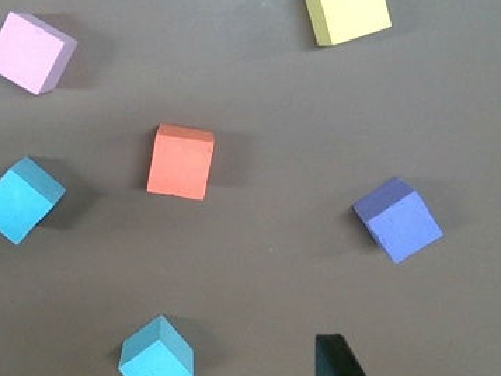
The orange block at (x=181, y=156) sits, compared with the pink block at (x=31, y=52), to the right in the photo.
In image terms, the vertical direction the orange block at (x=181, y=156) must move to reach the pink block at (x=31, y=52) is up.
